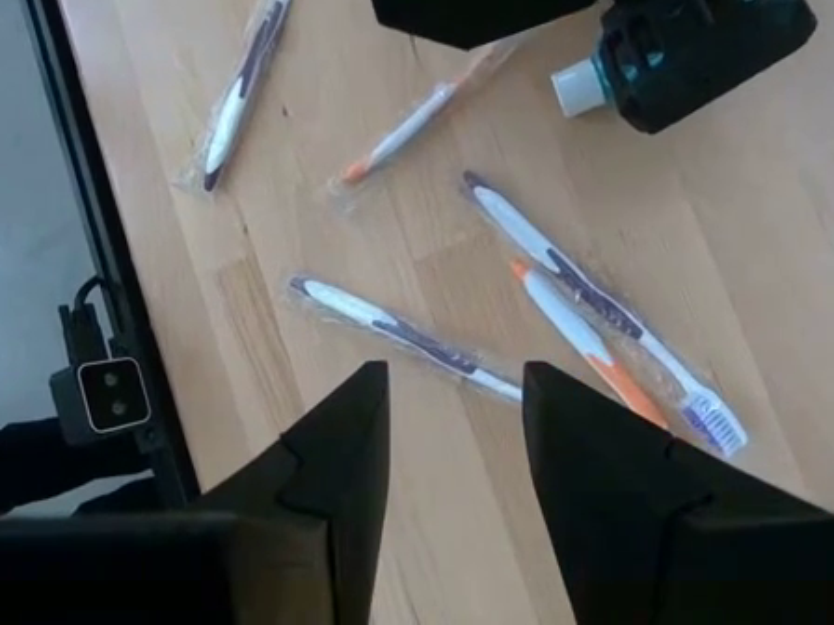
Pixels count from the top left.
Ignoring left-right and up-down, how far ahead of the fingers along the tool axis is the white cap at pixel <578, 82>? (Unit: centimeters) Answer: About 20.9cm
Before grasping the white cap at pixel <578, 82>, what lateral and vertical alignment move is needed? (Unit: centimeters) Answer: Right by 7.1cm, up by 4.6cm
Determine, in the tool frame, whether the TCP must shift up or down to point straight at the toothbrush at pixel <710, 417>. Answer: Down
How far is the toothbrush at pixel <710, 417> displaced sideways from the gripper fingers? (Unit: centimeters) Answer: Right by 13.0cm
